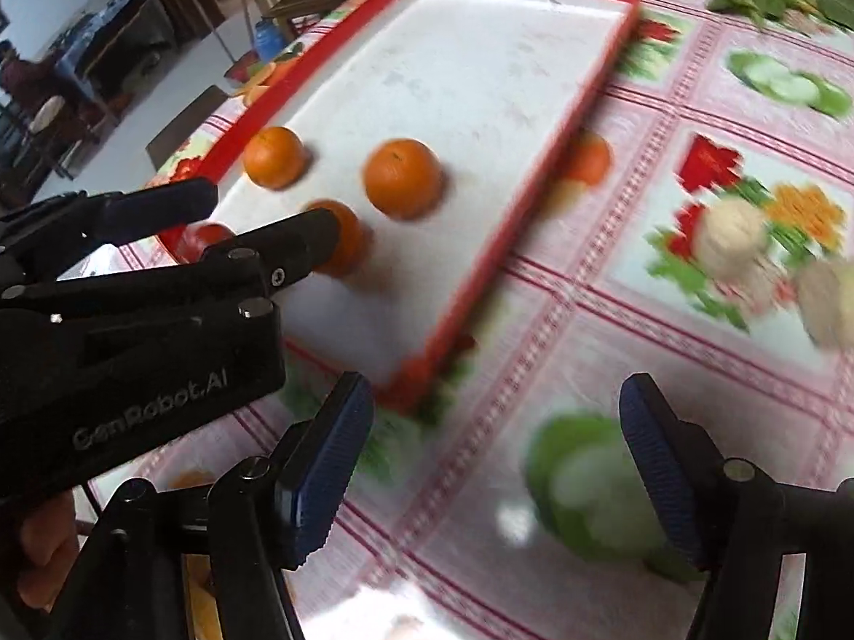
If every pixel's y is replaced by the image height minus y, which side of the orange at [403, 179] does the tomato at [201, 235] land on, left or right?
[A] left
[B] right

A

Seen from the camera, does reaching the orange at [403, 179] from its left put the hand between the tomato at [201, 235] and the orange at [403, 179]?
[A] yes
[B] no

A

